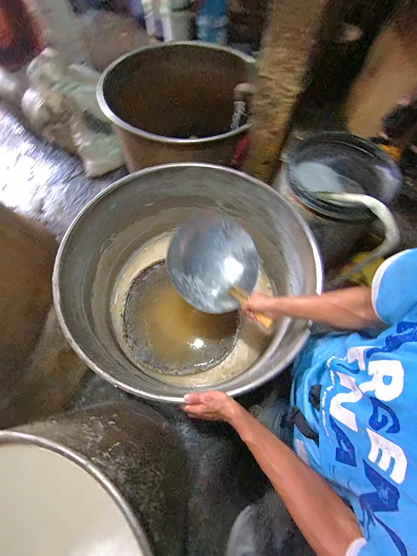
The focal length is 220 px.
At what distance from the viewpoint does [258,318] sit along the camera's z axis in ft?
2.062

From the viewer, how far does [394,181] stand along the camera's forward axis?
0.863 metres

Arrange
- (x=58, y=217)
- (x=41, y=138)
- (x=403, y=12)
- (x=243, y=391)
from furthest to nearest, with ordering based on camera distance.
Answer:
(x=41, y=138) > (x=58, y=217) > (x=403, y=12) > (x=243, y=391)

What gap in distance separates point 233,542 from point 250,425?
106.2 centimetres

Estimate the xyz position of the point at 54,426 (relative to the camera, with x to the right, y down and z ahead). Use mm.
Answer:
(-416, 400, 600)

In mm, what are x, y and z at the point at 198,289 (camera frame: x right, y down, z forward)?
(-32, 35, 682)

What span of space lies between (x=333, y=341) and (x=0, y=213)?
1.487m

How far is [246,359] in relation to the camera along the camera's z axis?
0.962 metres

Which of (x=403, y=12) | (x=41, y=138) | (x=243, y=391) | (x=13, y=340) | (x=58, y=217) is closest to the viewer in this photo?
(x=243, y=391)

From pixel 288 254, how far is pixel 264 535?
1.312m

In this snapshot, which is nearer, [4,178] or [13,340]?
[13,340]

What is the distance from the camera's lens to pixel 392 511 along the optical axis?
0.210 m

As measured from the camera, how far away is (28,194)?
1.749m

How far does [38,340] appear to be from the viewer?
1097 millimetres

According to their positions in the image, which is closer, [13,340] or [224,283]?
[224,283]

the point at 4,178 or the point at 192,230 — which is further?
the point at 4,178

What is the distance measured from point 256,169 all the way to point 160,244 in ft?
1.948

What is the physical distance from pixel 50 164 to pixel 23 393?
1731mm

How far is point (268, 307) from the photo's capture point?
589mm

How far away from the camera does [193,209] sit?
1.014 meters

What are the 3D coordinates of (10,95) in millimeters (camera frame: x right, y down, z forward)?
(-1586, -1459, 1782)

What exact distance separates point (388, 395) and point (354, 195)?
2.572 ft

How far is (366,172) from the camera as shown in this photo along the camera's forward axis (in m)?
0.994
